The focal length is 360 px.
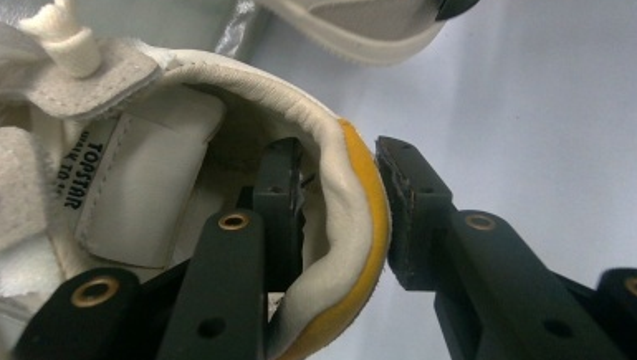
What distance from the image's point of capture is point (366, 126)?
0.609 ft

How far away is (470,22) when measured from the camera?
0.655ft

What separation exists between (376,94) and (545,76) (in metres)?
0.088

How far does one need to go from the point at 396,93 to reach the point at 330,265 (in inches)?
5.76

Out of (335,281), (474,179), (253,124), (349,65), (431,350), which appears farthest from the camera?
(349,65)

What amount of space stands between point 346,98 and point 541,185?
104mm

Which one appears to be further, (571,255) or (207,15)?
(207,15)

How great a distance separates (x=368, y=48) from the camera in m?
0.122

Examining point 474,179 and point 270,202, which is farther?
point 474,179

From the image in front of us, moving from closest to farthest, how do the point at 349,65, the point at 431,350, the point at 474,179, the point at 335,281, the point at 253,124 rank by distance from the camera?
the point at 335,281
the point at 253,124
the point at 431,350
the point at 474,179
the point at 349,65

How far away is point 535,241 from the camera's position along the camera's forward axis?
16.3cm

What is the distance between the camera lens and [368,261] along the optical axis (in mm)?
64

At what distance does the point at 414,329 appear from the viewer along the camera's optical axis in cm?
15.6

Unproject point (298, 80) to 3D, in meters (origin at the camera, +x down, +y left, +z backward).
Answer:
(-0.055, 0.011, -0.197)

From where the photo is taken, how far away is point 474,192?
0.563 feet

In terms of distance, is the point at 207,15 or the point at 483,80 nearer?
the point at 483,80

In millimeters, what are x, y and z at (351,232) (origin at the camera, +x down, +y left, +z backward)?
(9, -6, -63)

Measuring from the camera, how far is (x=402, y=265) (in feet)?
0.249

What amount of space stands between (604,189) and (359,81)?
0.128 metres

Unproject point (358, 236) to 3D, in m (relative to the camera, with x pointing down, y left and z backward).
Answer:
(0.010, -0.007, -0.063)

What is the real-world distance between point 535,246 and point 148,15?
0.806 feet

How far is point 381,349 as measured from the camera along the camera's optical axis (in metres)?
0.155

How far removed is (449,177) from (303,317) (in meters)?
0.132
